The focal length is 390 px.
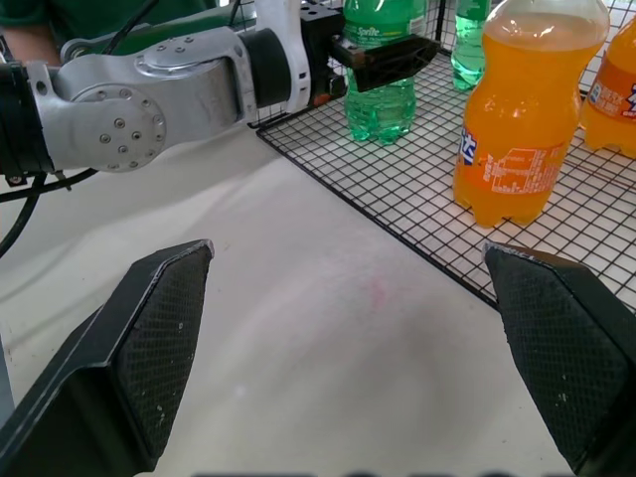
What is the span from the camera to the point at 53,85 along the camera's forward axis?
203mm

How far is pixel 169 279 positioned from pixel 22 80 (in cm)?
18.7

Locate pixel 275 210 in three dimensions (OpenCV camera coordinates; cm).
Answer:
(-2.8, -2.1, 30.0)

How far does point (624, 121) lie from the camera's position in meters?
0.279

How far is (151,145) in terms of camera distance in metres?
0.226

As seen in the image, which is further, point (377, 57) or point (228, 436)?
point (377, 57)

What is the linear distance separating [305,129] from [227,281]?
18.6 centimetres

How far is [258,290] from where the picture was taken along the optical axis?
247 millimetres

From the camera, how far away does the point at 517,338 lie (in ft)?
0.285

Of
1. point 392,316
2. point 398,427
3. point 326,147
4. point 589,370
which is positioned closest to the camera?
point 589,370

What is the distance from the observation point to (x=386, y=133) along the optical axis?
0.339m

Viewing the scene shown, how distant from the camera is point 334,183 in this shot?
0.315m

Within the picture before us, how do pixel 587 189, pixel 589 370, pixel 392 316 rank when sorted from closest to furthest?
pixel 589 370
pixel 392 316
pixel 587 189

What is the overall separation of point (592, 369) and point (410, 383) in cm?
14.0

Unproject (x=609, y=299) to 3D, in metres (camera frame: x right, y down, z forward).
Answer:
(0.051, 0.011, 0.067)

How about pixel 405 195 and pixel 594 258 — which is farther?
pixel 405 195

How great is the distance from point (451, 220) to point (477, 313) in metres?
0.077

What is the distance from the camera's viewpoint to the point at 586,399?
2.57 inches

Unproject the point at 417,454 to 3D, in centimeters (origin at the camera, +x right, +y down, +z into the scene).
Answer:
(4.6, 9.5, 17.1)

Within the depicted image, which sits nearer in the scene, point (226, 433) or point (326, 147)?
point (226, 433)

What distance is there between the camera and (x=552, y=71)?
190mm

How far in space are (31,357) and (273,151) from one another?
0.235 m

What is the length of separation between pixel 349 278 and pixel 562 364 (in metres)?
0.177
